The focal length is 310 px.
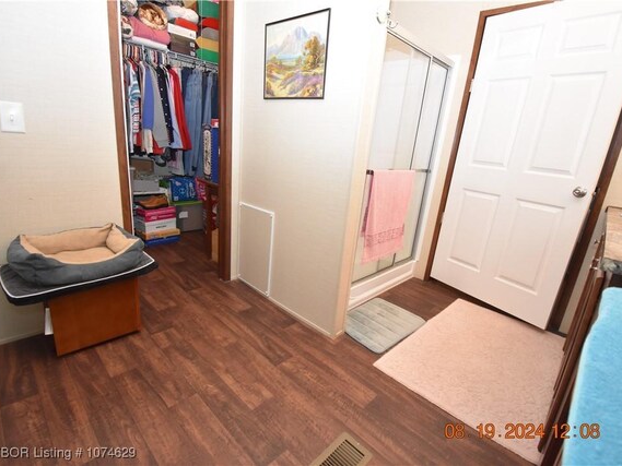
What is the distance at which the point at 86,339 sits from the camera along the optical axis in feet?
5.19

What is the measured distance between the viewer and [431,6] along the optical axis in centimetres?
235

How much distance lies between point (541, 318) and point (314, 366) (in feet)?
5.32

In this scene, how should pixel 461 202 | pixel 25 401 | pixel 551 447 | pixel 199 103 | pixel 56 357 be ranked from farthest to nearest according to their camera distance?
pixel 199 103, pixel 461 202, pixel 56 357, pixel 25 401, pixel 551 447

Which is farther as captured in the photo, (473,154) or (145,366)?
(473,154)

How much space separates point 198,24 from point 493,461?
3.92 meters

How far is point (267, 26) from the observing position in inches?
73.0

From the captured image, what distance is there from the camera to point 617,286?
96 cm

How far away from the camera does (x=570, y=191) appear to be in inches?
74.3

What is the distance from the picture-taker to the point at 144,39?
8.75 ft

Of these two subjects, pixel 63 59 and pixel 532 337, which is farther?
pixel 532 337

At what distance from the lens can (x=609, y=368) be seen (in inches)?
17.6

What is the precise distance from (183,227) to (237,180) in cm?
152

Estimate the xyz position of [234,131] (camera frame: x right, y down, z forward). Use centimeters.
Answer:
(-52, -69, 214)

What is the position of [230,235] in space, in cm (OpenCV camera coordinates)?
(-60, 2, 234)

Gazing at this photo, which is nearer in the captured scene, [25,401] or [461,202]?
[25,401]

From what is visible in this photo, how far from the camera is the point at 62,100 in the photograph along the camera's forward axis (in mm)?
1517

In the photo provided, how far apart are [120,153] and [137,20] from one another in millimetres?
1639

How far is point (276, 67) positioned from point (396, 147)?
3.05ft

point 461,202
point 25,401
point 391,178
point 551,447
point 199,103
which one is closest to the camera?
point 551,447

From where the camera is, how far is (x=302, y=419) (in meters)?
1.31

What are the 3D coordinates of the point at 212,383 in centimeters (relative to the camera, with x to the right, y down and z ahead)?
(-45, 70, 146)

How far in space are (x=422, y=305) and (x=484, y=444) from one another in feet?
3.65
